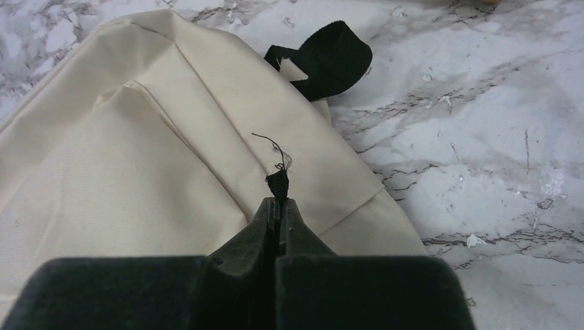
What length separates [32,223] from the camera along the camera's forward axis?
183mm

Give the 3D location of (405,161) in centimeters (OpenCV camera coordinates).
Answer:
(7.5, -0.4, 20.0)

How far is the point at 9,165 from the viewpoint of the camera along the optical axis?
0.670 ft

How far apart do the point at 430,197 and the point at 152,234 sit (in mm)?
172

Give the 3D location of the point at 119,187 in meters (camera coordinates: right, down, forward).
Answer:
(-0.103, 0.012, 0.176)

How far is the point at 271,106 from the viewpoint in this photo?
0.181 meters

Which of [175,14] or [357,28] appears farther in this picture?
[357,28]

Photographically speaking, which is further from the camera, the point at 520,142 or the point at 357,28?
the point at 357,28

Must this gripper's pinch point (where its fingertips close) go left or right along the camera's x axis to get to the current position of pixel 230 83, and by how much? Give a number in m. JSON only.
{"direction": "left", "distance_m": 0.034}

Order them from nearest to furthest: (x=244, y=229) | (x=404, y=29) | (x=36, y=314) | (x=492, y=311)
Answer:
(x=36, y=314)
(x=244, y=229)
(x=492, y=311)
(x=404, y=29)

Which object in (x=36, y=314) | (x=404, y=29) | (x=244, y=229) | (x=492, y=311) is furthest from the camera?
(x=404, y=29)

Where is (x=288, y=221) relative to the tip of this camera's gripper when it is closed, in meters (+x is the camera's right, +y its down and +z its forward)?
(0.004, 0.000, -0.043)

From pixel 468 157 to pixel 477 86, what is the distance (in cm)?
4.6

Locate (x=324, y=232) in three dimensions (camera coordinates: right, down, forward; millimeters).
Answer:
(18, 38, 175)

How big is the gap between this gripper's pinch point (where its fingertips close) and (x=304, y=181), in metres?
0.034

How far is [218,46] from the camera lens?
0.609ft

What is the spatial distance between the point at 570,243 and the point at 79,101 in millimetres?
312

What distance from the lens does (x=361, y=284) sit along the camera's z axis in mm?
32

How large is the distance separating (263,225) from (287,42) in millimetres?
184

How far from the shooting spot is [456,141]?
0.190 meters

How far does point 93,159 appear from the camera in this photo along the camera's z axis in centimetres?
18.3

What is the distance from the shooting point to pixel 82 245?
0.577 feet

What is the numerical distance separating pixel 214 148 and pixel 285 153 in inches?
1.80

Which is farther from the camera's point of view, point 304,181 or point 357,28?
point 357,28

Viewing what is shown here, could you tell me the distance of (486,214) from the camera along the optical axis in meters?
0.180

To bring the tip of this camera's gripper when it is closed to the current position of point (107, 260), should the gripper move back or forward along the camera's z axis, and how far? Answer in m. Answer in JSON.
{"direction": "back", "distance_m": 0.115}

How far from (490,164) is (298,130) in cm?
12.0
